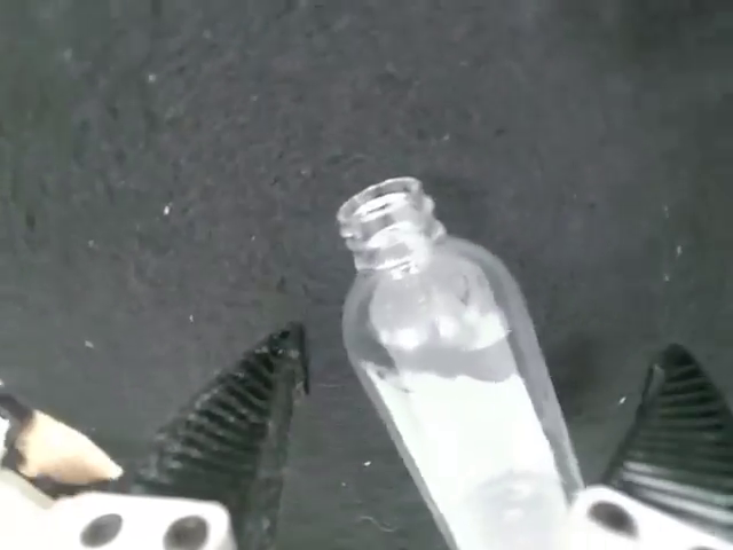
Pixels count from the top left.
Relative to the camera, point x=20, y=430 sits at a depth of 17.1 centimeters.
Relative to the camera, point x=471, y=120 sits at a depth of 11.7 centimeters.
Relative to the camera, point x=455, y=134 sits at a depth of 11.9 centimeters.
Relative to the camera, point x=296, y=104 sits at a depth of 11.8 centimeters.
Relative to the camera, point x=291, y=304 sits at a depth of 14.3 centimeters.
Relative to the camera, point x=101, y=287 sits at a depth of 14.5 centimeters.
